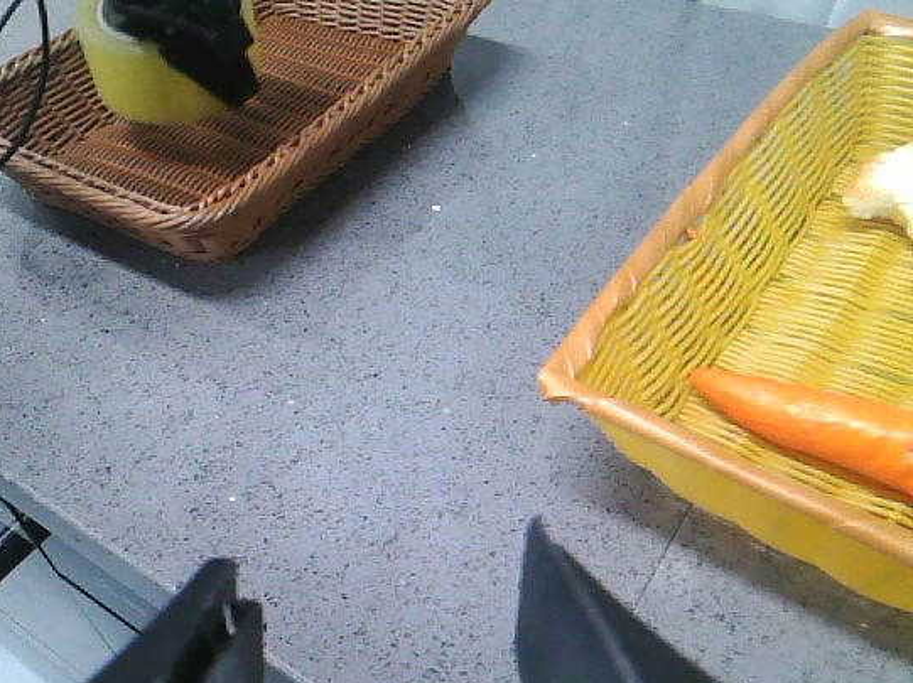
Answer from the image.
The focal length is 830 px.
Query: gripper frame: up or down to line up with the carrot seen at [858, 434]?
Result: Down.
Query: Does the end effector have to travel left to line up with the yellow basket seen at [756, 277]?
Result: No.
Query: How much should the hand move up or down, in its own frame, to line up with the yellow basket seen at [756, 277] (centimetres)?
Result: Down 2.9 centimetres.
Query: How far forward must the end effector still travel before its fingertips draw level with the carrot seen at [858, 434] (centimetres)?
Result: 20.8 centimetres.
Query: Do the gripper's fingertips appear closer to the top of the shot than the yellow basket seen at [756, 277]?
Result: No.
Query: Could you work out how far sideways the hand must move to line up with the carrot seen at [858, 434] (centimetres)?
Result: Right 19.0 centimetres.
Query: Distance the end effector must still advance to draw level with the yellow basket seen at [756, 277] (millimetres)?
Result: 330 millimetres.
